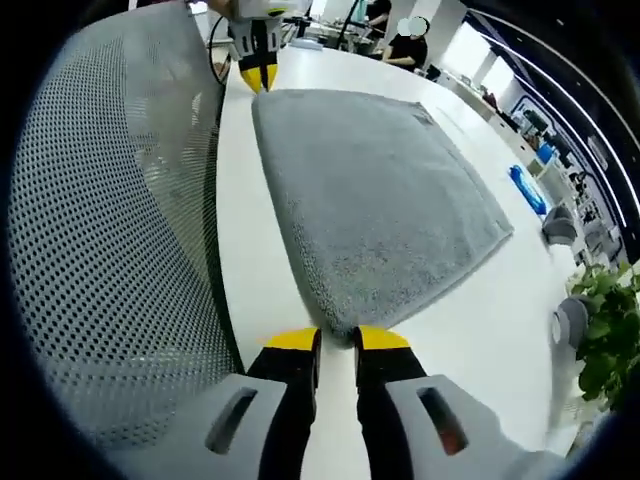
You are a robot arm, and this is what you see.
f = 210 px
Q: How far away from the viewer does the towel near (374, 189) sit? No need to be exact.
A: 21 cm
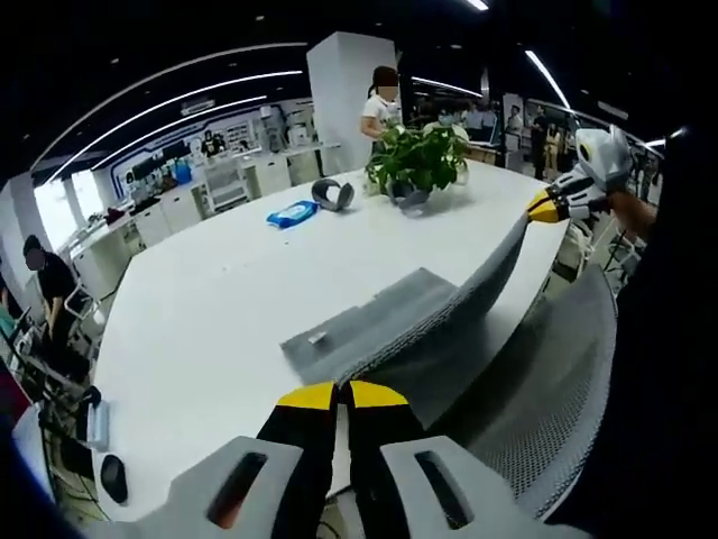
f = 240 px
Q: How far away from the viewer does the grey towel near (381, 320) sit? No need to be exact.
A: 41 cm
